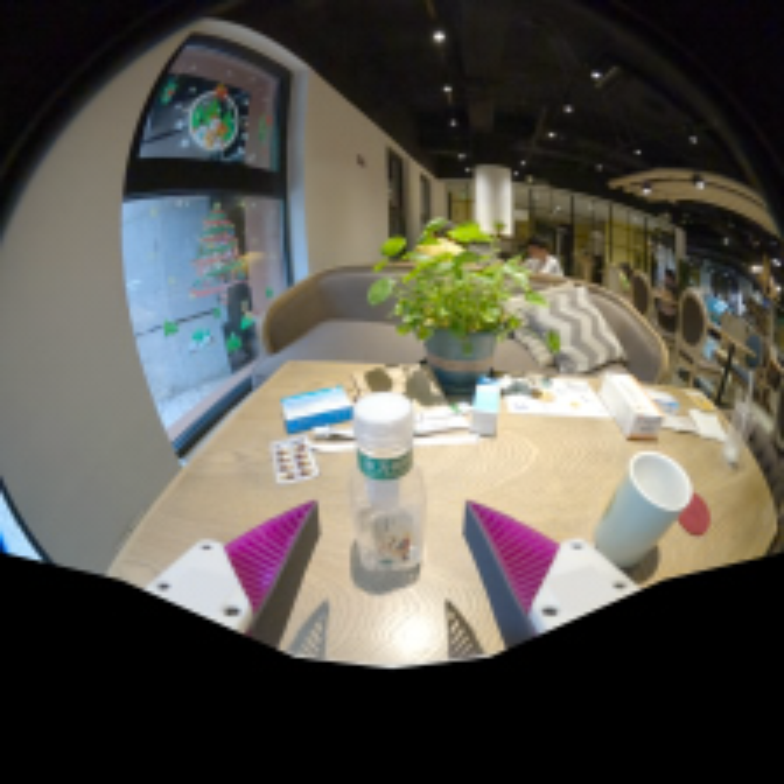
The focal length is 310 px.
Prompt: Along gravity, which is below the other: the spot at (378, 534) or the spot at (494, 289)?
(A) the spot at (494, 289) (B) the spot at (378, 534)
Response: B

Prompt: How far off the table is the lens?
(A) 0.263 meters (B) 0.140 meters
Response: A

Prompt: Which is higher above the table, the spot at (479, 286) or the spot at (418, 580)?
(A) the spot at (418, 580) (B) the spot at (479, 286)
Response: B

